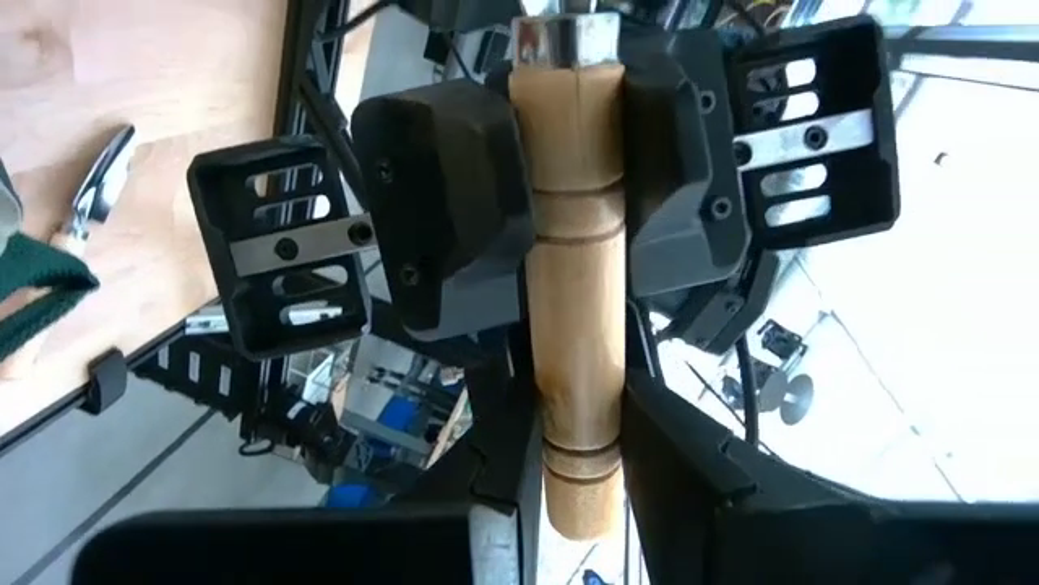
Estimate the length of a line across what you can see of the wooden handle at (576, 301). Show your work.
Real span ≈ 1.6 cm
Opposite edges: (528, 302), (624, 301)
Apparent span = √((624 − 528)² + (302 − 301)²) = 96 px
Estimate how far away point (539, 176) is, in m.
0.080
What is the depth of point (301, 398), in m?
0.751
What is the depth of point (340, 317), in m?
0.159
